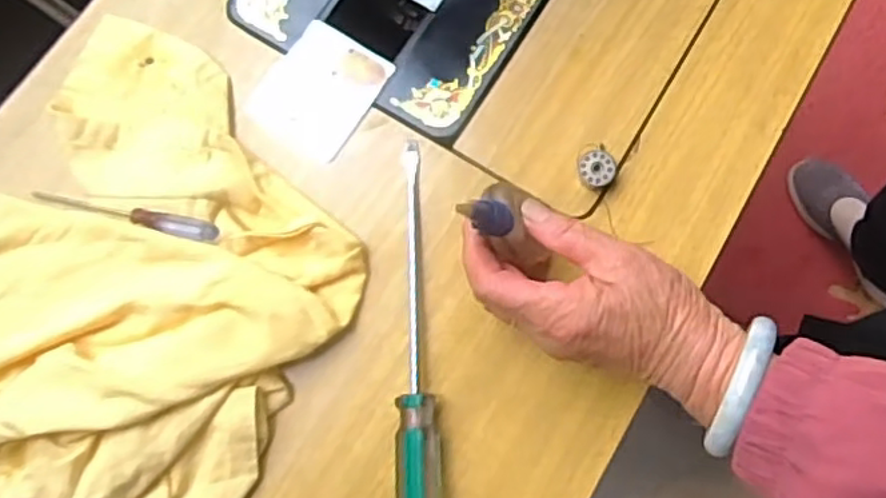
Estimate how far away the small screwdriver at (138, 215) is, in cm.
43.7
